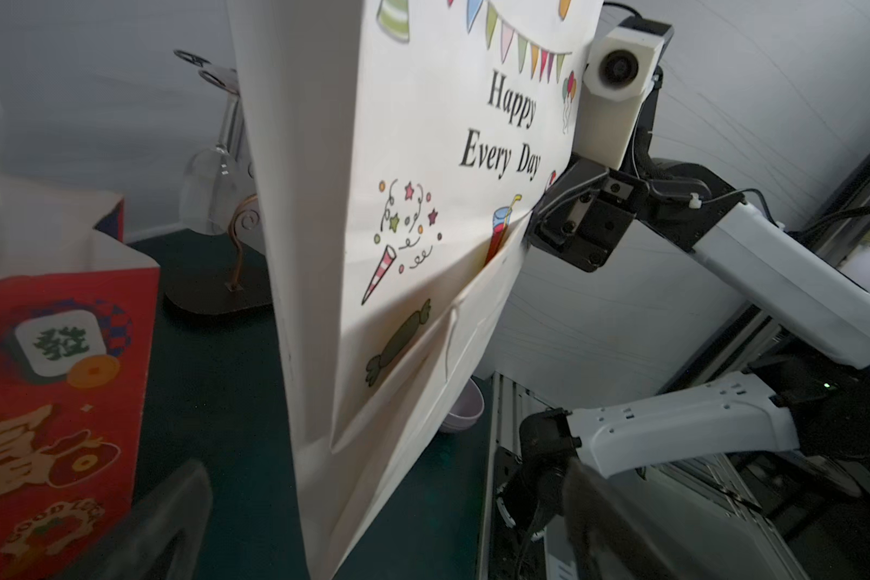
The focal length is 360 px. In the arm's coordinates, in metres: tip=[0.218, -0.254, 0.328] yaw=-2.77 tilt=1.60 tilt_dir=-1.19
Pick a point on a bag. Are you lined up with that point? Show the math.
Bag: pixel (433, 188)
Going straight down, the gripper lands: below the image
Error right in the image ≈ -0.002 m
Error up in the image ≈ 0.065 m
Image right, in the arm's axes = (cos(yaw), sin(yaw)) = (cos(-2.77), sin(-2.77)) = (-0.932, -0.363)
Image up, in the arm's axes = (-sin(yaw), cos(yaw)) = (0.363, -0.932)
Move = error right × image right + error up × image up = -0.002 × (-0.932, -0.363) + 0.065 × (0.363, -0.932) = (0.025, -0.060) m
New position = tip + move = (0.218, -0.254) + (0.025, -0.060) = (0.243, -0.314) m
Distance to move = √(0.025² + (-0.060)²) = 0.065 m
Lined up (within 0.02 m)? 0.065 ≥ 0.02, so no
